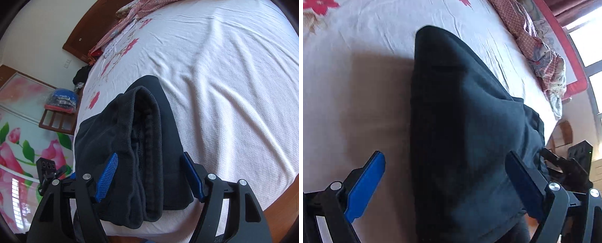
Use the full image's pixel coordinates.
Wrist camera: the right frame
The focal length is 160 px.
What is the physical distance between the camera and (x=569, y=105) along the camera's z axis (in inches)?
67.93

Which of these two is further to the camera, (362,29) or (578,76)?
(578,76)

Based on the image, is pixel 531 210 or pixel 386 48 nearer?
pixel 531 210

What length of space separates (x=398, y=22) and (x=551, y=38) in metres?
1.507

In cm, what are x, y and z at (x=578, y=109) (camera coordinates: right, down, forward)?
(166.4, -11.6, 165.7)

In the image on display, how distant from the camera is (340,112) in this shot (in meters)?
0.113

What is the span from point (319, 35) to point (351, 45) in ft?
0.134

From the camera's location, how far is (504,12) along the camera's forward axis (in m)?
0.683

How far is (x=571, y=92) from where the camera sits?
1.121 meters

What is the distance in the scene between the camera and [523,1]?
1192 millimetres

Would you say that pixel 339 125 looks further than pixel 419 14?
No

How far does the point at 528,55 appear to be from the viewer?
73.5 cm

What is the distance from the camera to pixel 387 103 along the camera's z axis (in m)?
0.151

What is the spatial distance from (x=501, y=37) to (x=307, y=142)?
0.661 metres

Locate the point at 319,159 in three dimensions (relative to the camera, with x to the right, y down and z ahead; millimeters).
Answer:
(-101, 32, 92)

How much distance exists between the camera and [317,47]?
10.1cm

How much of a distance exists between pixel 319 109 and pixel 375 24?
12.7cm
